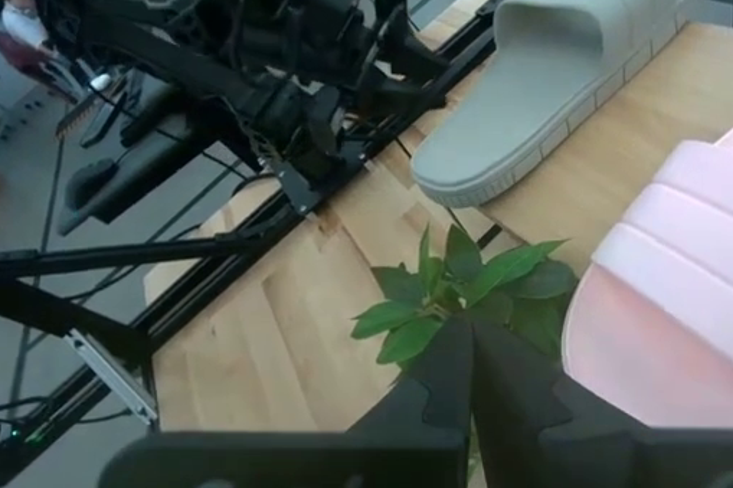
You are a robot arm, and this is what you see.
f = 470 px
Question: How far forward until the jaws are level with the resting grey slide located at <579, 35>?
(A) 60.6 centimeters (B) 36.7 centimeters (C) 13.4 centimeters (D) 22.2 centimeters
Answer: D

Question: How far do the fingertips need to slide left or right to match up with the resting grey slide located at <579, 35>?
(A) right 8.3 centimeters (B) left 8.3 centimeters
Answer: A

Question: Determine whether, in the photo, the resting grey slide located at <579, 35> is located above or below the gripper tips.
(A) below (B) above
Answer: B

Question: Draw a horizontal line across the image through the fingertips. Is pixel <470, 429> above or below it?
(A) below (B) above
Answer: A

